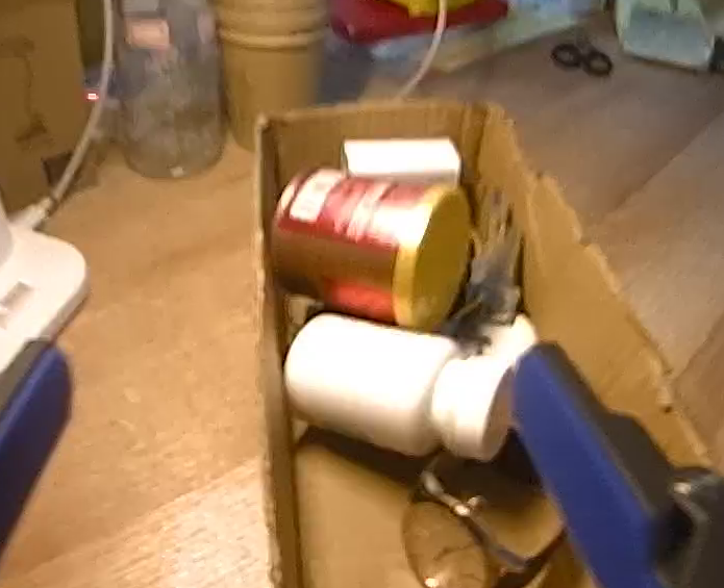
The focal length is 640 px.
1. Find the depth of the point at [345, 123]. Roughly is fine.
The distance between the camera and the point at [345, 123] comes out to 315 millimeters.
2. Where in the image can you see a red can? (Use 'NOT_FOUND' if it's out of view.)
[365, 246]
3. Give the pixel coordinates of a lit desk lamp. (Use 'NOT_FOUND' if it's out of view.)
NOT_FOUND
